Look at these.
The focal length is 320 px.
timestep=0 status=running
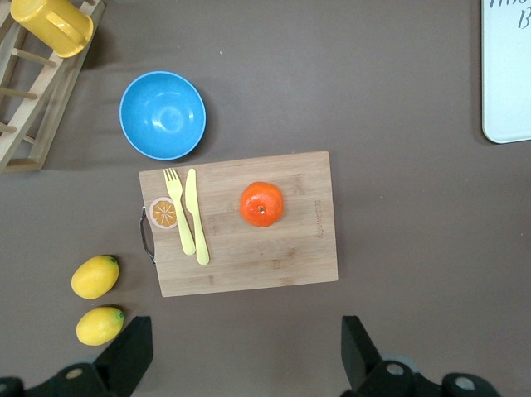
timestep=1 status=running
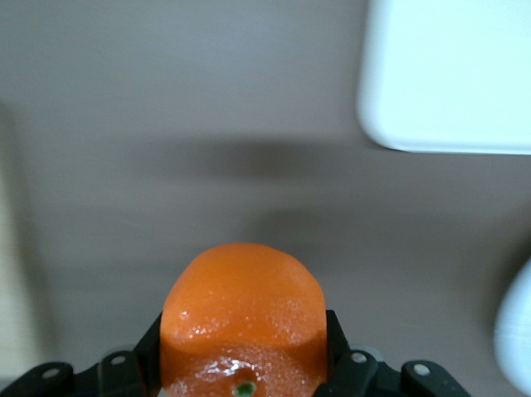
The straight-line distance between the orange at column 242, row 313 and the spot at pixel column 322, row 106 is 18cm.
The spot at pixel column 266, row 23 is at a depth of 22cm.
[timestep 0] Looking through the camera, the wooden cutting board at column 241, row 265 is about 58cm away.
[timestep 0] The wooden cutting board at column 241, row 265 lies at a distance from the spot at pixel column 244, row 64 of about 35cm.
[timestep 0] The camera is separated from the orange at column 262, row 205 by 50cm.
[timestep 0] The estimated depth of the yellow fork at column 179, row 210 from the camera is 56cm.
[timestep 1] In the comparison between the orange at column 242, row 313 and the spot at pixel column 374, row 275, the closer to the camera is the orange at column 242, row 313.
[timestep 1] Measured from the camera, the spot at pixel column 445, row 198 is 27cm away.
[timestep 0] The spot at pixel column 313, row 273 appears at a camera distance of 58cm.
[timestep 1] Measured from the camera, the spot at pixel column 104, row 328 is 29cm away.
